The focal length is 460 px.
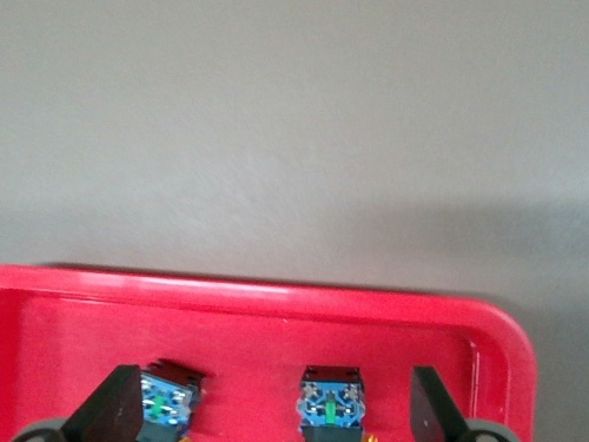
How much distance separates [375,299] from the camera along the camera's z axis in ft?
0.786

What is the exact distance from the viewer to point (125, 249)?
29.0cm

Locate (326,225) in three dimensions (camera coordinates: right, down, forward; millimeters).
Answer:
(19, 3, 273)

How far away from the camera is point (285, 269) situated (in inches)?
10.87

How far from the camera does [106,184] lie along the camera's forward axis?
29.2cm

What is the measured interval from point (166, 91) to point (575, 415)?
12.17 inches

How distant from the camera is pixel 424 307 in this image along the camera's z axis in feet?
0.774

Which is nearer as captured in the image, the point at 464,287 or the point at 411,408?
the point at 411,408

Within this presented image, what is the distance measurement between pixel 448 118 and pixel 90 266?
9.42 inches

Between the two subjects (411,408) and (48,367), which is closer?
(411,408)

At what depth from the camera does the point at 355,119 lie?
0.887 ft

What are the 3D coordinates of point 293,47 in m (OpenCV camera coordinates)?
(0.000, -0.105, 0.275)

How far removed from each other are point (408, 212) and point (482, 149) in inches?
2.21

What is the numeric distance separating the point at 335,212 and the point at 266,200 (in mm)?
42

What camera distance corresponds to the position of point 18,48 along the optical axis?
30.0 cm

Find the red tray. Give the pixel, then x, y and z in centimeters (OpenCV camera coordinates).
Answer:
(54,322), at (-15.4, 6.5, 29.6)

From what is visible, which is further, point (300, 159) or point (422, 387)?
point (300, 159)

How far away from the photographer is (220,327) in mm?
281
